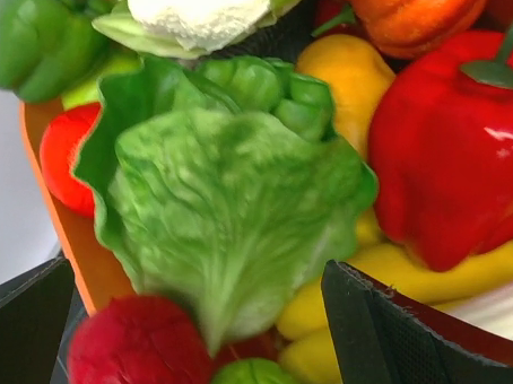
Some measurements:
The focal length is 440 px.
Question: If a caption for this image read 'the red round fruit at (138, 360) is on the left, the green lettuce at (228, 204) is on the right', would the caption contain an error?
Answer: No

Question: Which of the red round fruit at (138, 360) or the green lettuce would a wiper moving downward from the image's top border reach sooner?
Answer: The green lettuce

Question: If the arm adds an item to the right end of the row formed by the red round fruit at (138, 360) and the green lettuce, which one does it go next to, the red round fruit at (138, 360) or the green lettuce?
Answer: The green lettuce

Question: Printing this photo line by line beginning at the top, would the green lettuce start printing later than the red round fruit at (138, 360)?
Answer: No

